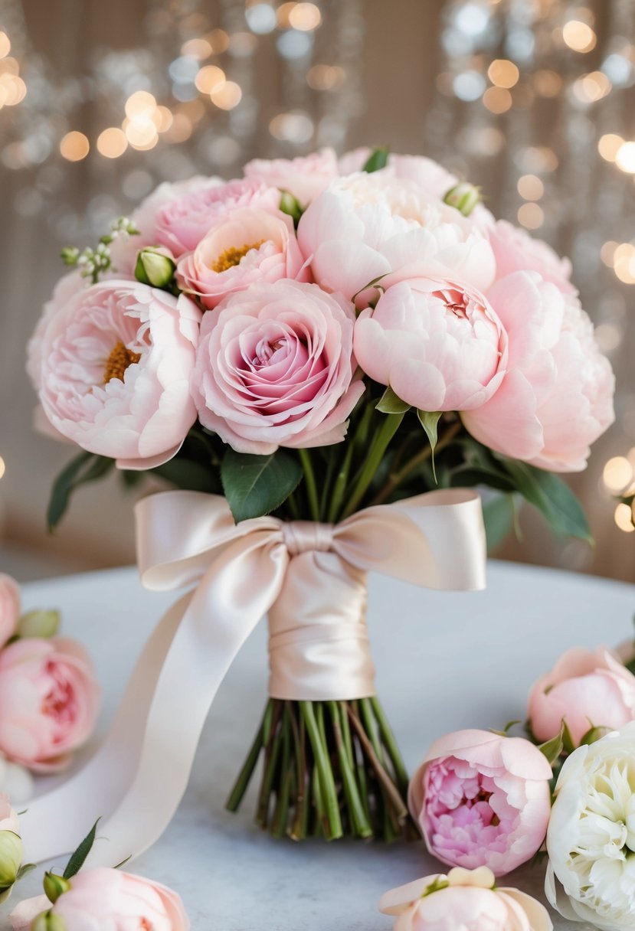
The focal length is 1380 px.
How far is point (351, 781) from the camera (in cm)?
68.3
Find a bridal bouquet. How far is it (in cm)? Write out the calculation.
Pixel: (321, 414)
Edge pixels: (302, 158), (354, 833)
Span in pixels = sqrt((354 - 302)**2 + (833 - 158)**2) = 677 px
Physical span ~ 32.0 cm
Depth = focal length * physical span / span in pixels = 1380 * 32.0 / 677 = 65.2 cm
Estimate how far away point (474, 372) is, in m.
0.609
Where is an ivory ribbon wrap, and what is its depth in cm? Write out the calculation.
Pixel: (221, 628)
Edge pixels: (24, 832), (460, 490)
Span in pixels = sqrt((460 - 24)**2 + (832 - 490)**2) = 554 px
Physical span ~ 27.6 cm
Depth = focal length * physical span / span in pixels = 1380 * 27.6 / 554 = 68.8 cm
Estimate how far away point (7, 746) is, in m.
0.726
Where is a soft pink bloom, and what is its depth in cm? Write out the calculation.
Pixel: (544, 380)
Edge pixels: (535, 274), (554, 471)
Span in pixels = sqrt((554 - 535)**2 + (471 - 274)**2) = 198 px
Physical span ~ 9.2 cm
Depth = focal length * physical span / span in pixels = 1380 * 9.2 / 198 = 64.1 cm
